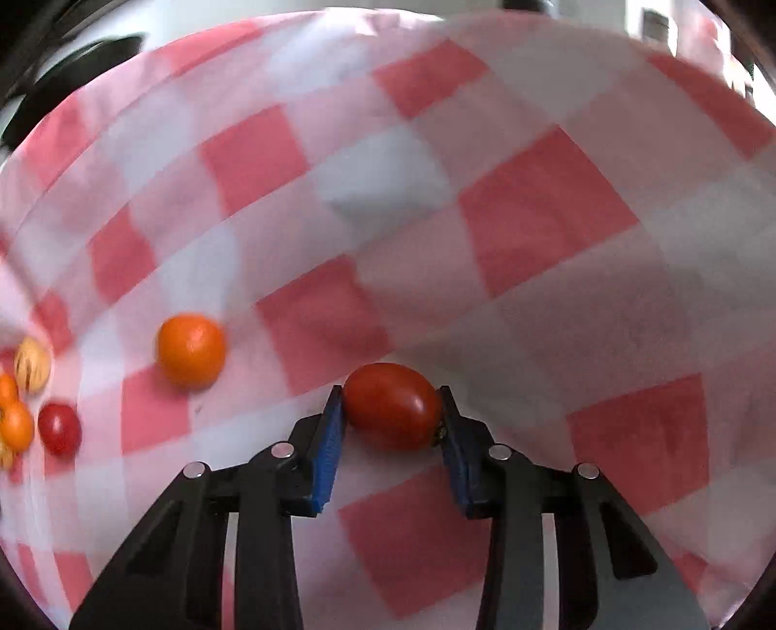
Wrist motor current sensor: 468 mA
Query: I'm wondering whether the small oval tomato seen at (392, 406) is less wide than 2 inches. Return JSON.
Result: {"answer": true}
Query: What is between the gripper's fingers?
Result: A small, shiny, red oval object that looks like a tomato is between them.
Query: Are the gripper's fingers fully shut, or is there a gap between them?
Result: Parted, with a gap
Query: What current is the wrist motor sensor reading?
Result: The wrist motor current sensor reads 468 mA.
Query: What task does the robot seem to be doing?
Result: It seems to be picking up or placing small items on a checked cloth.
